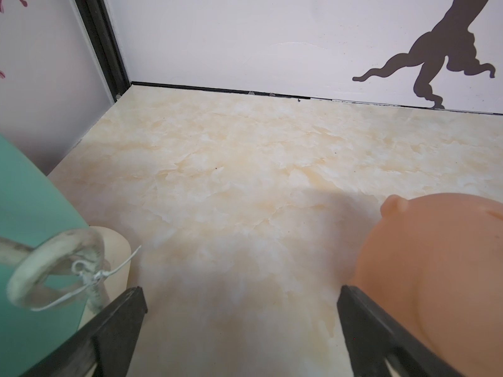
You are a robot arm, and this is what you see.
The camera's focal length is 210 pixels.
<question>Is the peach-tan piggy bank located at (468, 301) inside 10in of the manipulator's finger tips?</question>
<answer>yes</answer>
